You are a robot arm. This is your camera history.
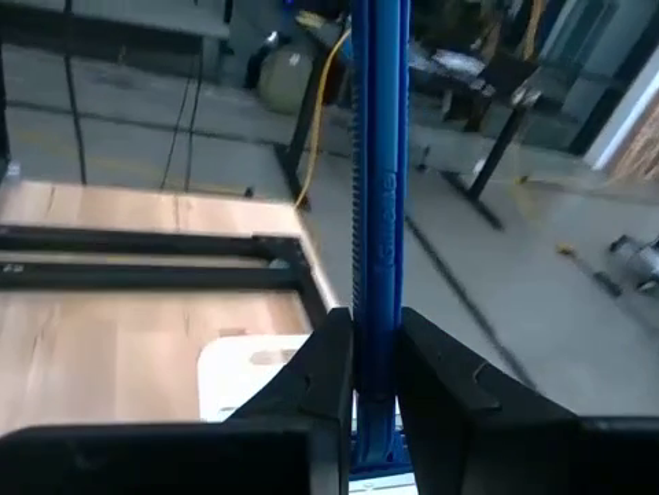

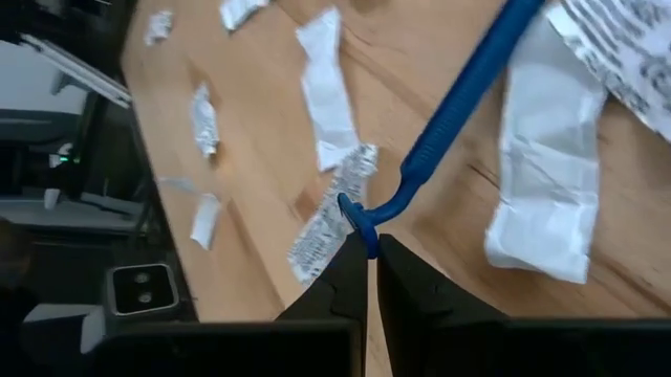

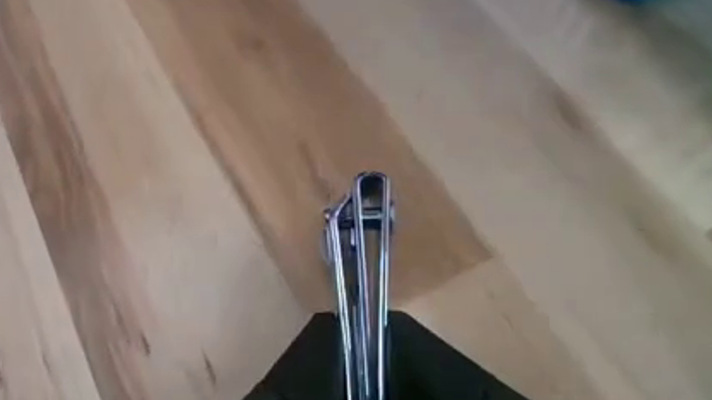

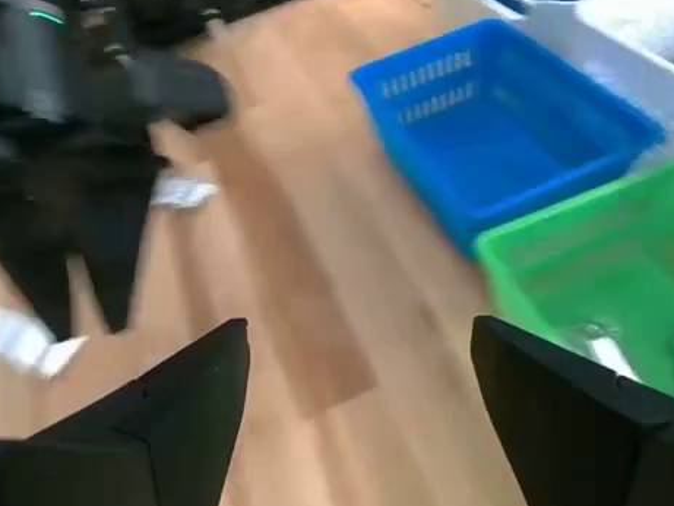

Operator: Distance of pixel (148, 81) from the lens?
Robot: 0.15 m or so.
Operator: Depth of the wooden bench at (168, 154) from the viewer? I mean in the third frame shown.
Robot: The depth is 0.14 m.
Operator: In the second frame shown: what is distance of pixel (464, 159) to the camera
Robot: Looks like 0.13 m.
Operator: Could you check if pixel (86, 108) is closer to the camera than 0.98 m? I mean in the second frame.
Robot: Yep
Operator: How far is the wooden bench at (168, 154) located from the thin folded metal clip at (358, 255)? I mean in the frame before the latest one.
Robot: Close to 0.06 m.
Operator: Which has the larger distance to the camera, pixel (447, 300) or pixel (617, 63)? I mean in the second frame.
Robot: I'd go with pixel (617, 63).
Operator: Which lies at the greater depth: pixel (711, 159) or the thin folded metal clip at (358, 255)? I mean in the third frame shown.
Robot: I'd go with pixel (711, 159).
